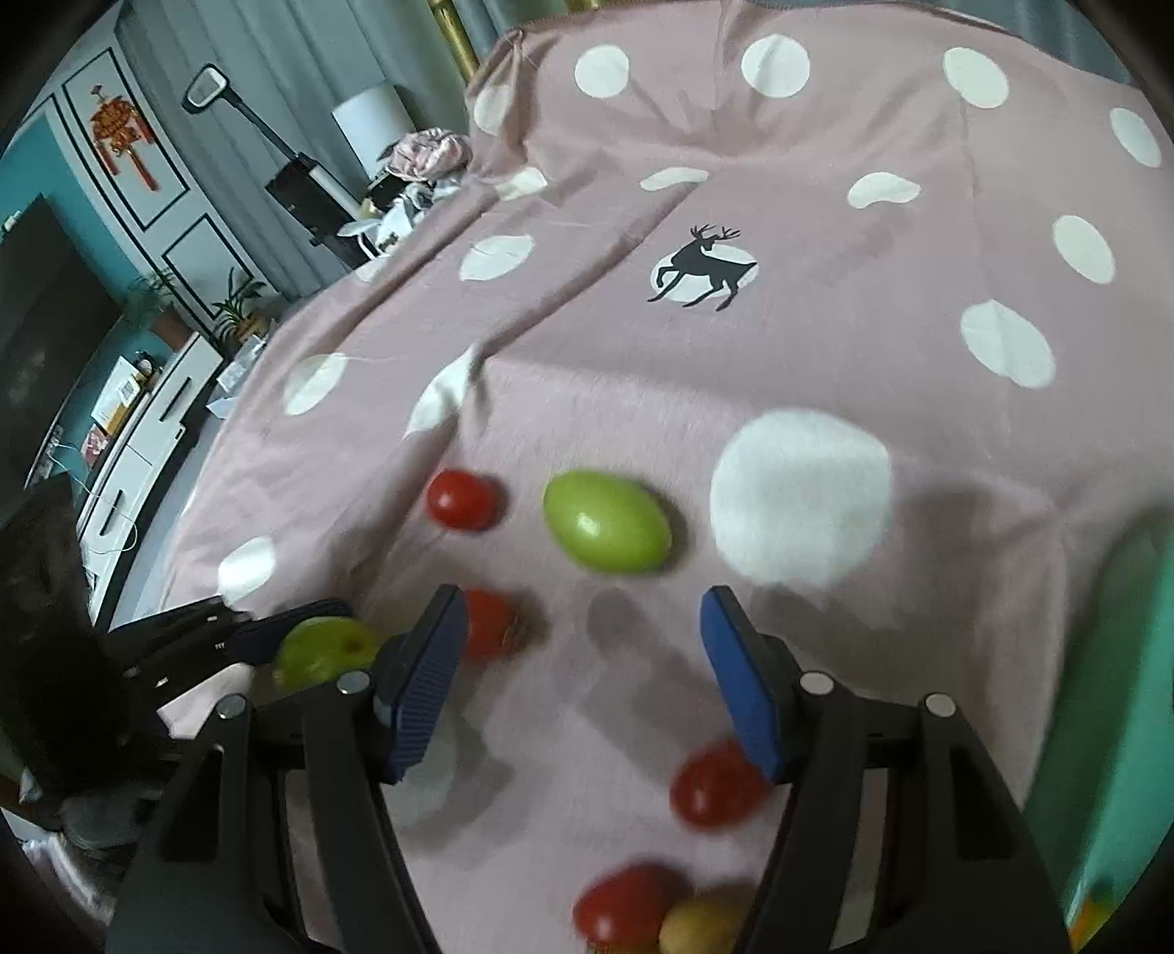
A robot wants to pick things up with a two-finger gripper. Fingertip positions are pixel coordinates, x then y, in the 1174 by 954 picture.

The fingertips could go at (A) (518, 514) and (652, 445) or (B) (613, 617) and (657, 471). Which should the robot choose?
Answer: B

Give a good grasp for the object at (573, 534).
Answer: [[592, 601], [632, 476]]

